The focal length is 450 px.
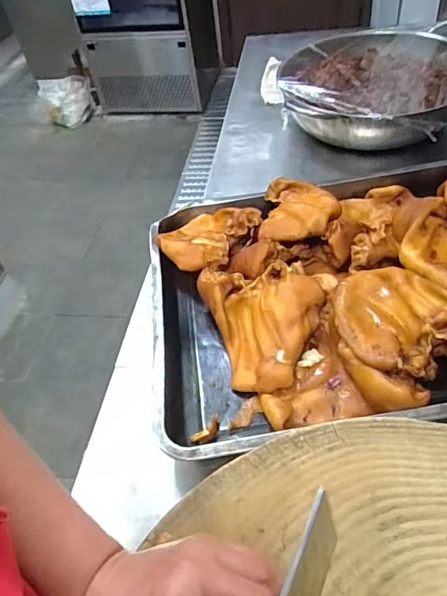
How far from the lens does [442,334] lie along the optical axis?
44.3 centimetres

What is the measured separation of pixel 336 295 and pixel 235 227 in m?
0.207

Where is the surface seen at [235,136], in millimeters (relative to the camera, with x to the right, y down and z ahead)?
(24, -332, 930)

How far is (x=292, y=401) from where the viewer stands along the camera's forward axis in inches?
19.29

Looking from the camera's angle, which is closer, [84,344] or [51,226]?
[84,344]

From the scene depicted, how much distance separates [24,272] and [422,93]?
1715 mm

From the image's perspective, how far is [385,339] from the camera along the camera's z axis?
1.470ft

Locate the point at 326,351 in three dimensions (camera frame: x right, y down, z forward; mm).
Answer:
(120, 63, 527)

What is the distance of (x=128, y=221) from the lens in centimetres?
209.5

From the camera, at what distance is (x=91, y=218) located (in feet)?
7.143

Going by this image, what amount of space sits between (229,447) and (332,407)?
11.6 cm

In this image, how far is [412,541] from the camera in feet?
1.094

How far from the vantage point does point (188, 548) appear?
0.922ft

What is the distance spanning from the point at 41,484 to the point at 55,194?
2350 mm

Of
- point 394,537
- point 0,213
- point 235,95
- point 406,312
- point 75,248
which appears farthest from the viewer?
point 0,213

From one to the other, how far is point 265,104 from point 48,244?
4.681 feet

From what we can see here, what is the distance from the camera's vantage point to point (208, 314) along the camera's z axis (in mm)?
603

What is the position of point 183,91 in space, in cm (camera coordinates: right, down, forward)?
(-22.9, -119.3, 261.5)

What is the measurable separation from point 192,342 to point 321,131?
45.5cm

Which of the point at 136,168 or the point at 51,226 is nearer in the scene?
the point at 51,226

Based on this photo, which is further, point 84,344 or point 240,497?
point 84,344

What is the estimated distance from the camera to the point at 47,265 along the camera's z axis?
6.562ft

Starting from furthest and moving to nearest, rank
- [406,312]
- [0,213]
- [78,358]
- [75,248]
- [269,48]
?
1. [0,213]
2. [75,248]
3. [78,358]
4. [269,48]
5. [406,312]
